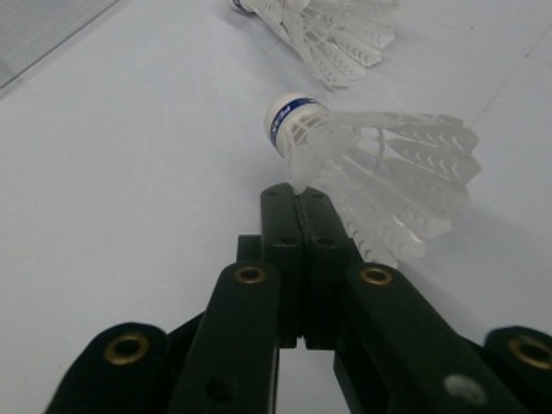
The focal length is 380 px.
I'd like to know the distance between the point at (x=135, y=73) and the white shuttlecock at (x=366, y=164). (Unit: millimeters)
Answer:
168
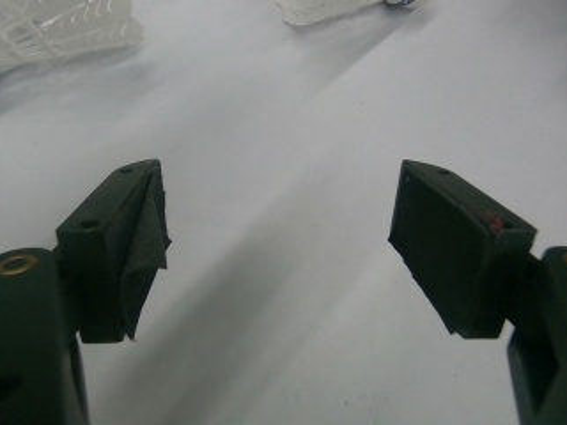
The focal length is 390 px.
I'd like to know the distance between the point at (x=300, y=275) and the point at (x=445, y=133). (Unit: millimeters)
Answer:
103
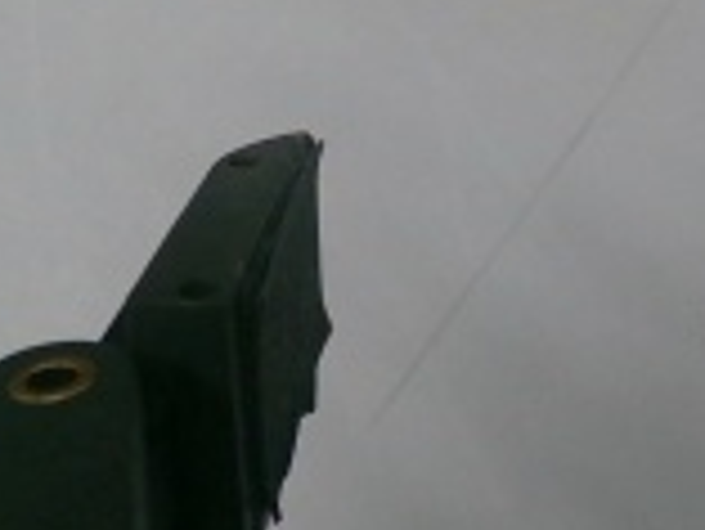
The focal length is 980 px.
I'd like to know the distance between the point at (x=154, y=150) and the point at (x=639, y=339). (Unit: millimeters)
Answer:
113
